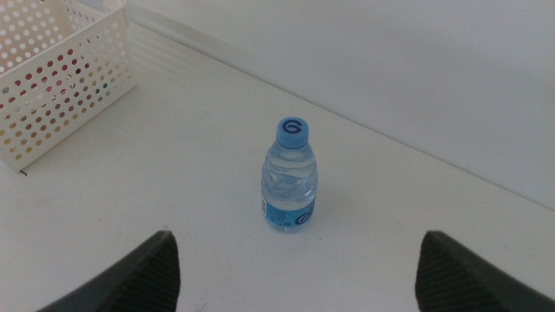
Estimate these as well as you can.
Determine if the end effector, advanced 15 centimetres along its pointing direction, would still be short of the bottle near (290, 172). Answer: Yes.
